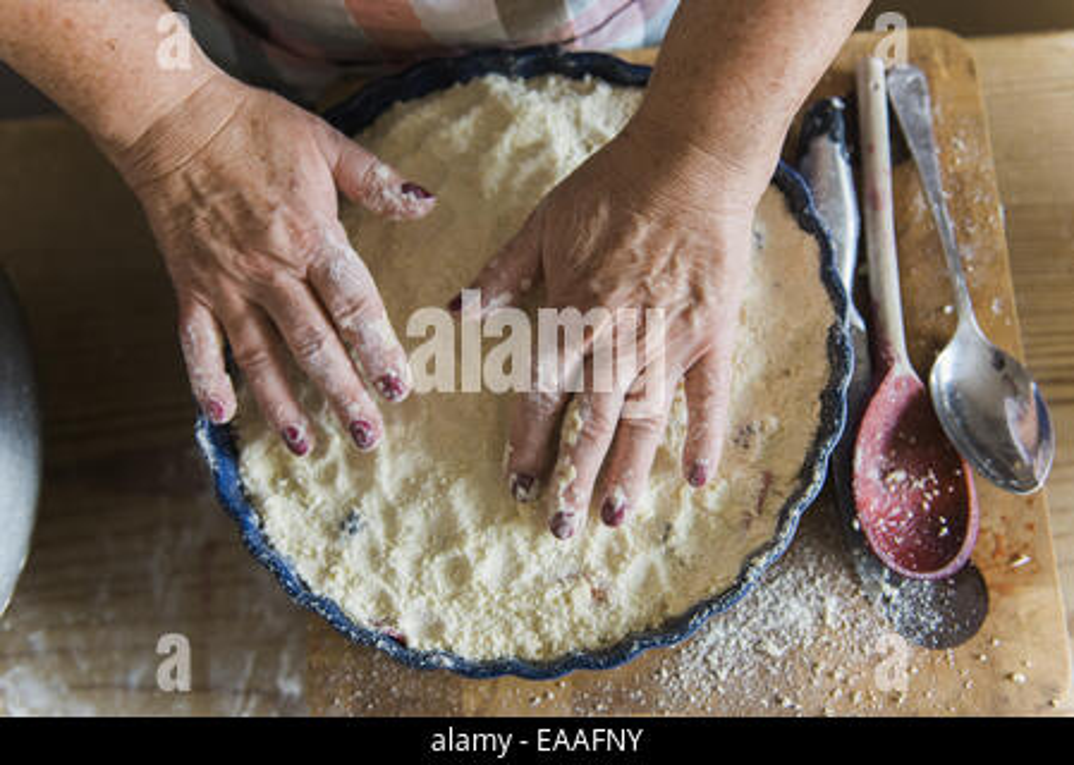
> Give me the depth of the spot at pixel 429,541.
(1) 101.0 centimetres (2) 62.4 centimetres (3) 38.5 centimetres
2
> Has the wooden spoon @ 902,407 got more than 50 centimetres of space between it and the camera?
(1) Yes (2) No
1
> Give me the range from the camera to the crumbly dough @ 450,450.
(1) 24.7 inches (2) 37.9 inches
1
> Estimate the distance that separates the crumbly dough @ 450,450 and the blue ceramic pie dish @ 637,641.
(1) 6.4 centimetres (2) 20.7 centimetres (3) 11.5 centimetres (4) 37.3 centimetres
3
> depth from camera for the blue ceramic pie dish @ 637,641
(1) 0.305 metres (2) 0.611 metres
2
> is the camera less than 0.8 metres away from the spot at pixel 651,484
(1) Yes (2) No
1
